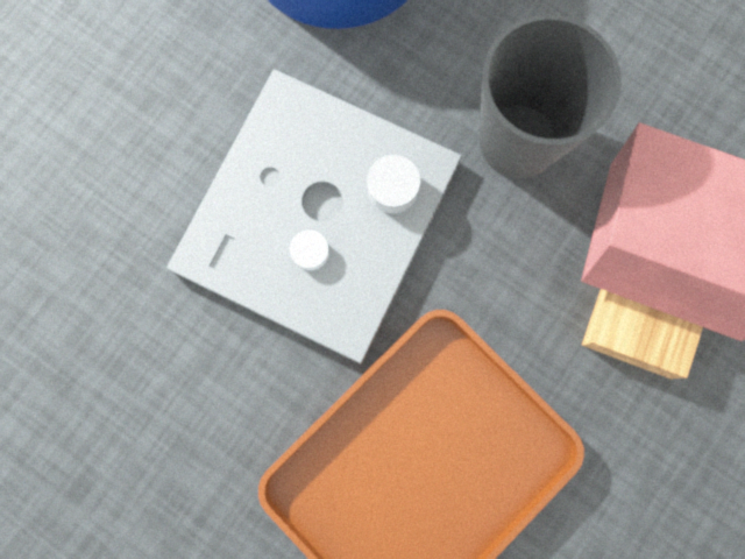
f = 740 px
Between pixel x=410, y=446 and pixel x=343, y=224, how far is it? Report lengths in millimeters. 146 millimeters
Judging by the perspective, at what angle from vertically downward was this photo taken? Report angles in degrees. 9°
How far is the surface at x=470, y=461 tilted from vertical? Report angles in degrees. 90°
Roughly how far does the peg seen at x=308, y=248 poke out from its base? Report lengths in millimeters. 12 millimeters
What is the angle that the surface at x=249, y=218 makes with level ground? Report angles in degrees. 0°
